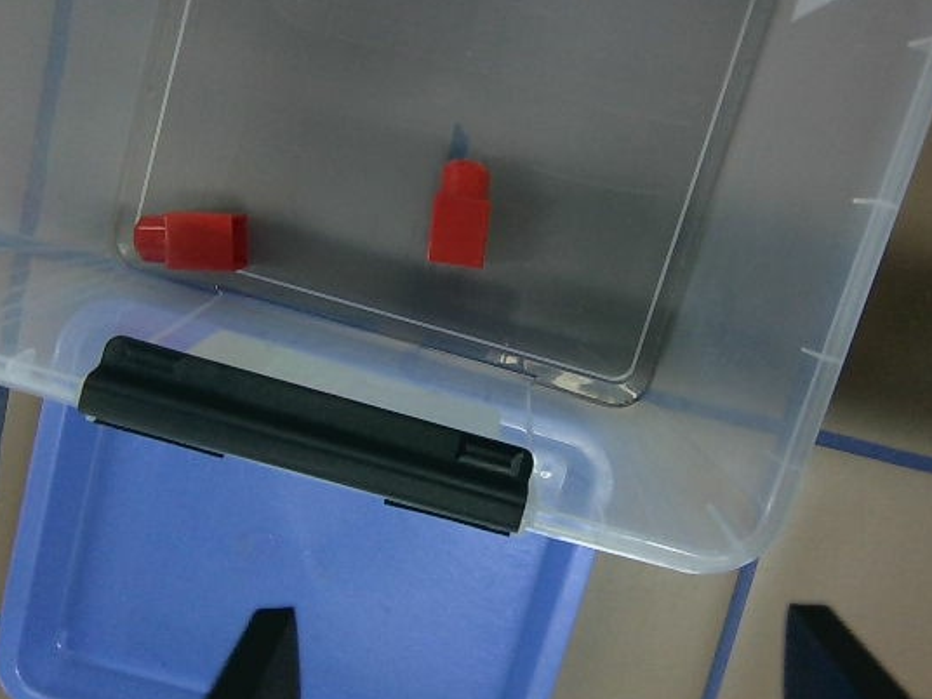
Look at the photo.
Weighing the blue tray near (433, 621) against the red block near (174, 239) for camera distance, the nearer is the red block.
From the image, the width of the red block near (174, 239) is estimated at 3.1 centimeters.
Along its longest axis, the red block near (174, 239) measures 6.1 centimeters.
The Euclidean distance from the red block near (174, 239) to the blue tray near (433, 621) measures 28.2 centimeters.
